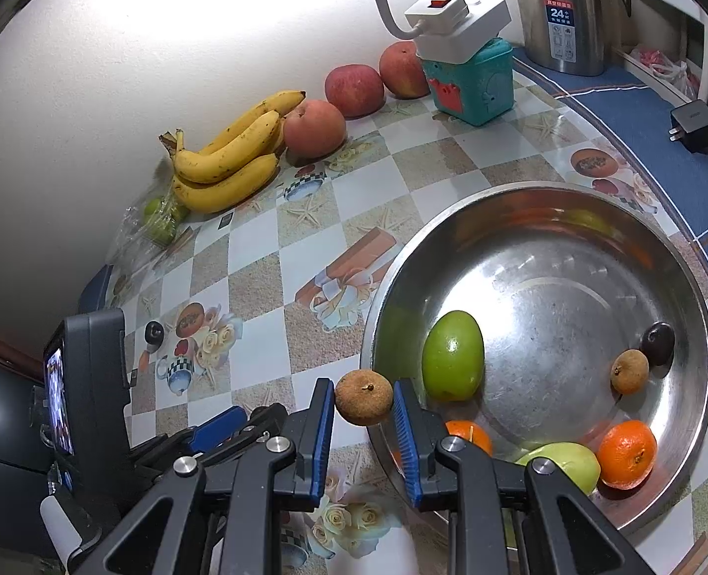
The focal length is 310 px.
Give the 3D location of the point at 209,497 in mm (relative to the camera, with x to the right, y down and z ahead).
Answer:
(-39, 54, 59)

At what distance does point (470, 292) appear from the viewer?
0.199 m

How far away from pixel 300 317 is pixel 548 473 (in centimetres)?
21.4

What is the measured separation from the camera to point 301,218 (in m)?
0.298

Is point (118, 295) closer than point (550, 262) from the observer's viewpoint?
No

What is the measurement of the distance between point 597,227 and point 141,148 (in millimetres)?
620

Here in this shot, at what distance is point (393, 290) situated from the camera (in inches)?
7.42

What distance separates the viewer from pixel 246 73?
1.117 feet

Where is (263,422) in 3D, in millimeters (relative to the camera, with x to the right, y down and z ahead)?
(-59, 86, 177)

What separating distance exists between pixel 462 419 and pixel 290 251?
8.20 inches

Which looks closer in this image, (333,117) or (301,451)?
(301,451)

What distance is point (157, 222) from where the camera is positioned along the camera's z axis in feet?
1.216

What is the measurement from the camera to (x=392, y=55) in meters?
0.294

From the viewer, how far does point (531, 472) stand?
0.059 metres

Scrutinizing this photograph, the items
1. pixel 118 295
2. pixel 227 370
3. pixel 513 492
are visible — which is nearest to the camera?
pixel 513 492

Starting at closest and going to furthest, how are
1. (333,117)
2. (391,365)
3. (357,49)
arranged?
(391,365) → (333,117) → (357,49)

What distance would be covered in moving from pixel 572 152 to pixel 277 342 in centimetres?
32.3

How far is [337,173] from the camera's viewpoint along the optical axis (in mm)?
308

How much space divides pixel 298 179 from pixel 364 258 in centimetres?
14.9

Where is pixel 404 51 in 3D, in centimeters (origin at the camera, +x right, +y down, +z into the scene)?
(5.9, -29.3, 28.7)

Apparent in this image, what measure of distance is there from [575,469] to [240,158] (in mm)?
414

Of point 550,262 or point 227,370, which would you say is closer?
point 550,262

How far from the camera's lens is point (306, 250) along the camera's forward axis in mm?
276
